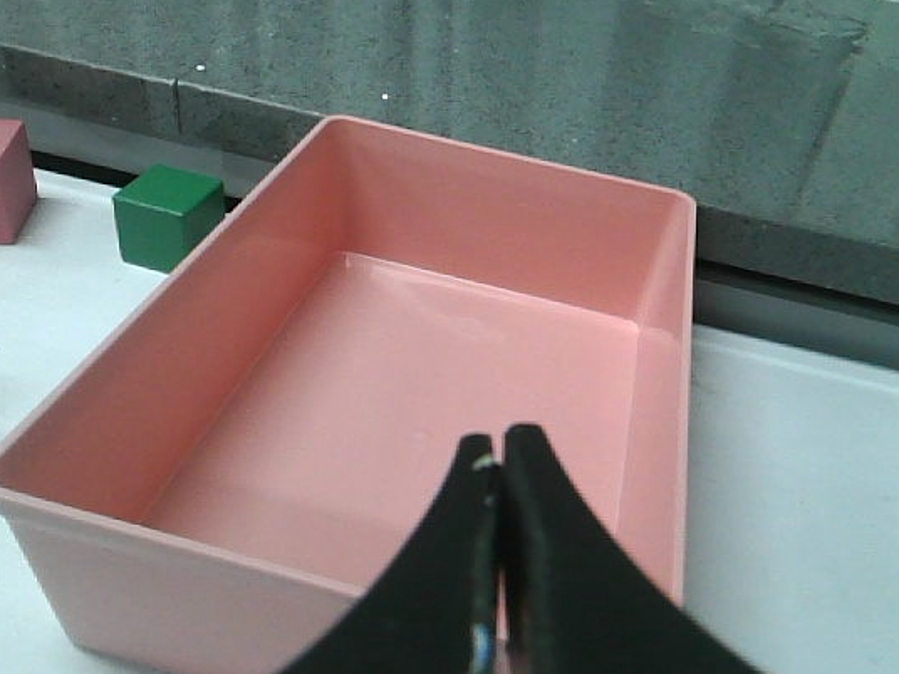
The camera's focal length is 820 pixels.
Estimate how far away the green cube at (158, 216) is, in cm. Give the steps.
Physical size ≈ 7.2 cm
Opposite edges: (121, 254), (200, 175)
Size in the image = √((200 − 121)² + (254 − 175)²) = 112 px
Depth = focal length × physical size / size in the image = 820 × 7.2 / 112 = 52.7 cm
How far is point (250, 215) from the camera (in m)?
0.44
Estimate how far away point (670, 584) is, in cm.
28.9
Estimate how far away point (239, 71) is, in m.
0.58
